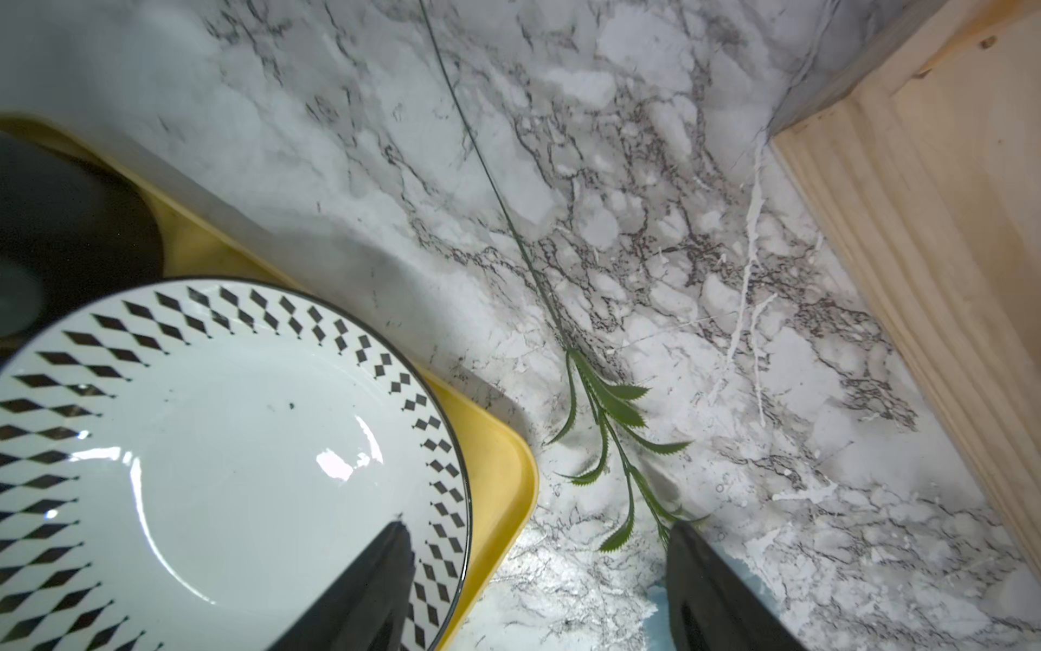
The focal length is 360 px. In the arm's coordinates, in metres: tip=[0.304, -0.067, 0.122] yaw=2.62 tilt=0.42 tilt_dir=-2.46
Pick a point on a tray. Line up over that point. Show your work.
Tray: pixel (501, 463)
Where the gripper would land: (500, 409)
Offset right in the image ≈ -0.001 m
Offset up in the image ≈ -0.027 m
Image right, in the arm's axes = (cos(yaw), sin(yaw)) = (cos(2.62), sin(2.62)) = (-0.867, 0.498)
Image up, in the arm's axes = (-sin(yaw), cos(yaw)) = (-0.498, -0.867)
Move = offset right * image right + offset up * image up = -0.001 * (-0.867, 0.498) + (-0.027) * (-0.498, -0.867) = (0.014, 0.023) m
Goal = tip + move = (0.304, -0.067) + (0.014, 0.023) = (0.318, -0.044) m
Length of the move = sqrt(0.014^2 + 0.023^2) = 0.027 m
Lined up before moving (within 0.02 m)? 0.027 >= 0.02, so no
